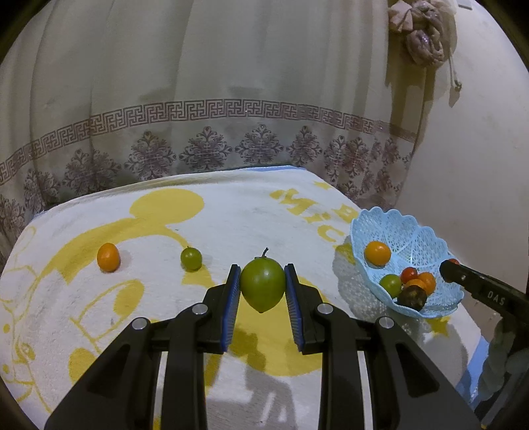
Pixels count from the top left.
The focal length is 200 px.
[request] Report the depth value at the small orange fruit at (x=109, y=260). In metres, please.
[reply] Approximately 0.217 m.
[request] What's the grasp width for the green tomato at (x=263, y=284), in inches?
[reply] Something like 1.2 in.
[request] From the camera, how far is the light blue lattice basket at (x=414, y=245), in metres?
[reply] It's roughly 0.293 m from the lens.
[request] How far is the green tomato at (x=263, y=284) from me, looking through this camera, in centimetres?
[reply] About 11.0 cm.
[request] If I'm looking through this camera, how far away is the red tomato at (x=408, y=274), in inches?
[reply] About 9.2 in.
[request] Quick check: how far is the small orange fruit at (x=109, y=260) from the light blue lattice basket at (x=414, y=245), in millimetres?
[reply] roughly 494 mm
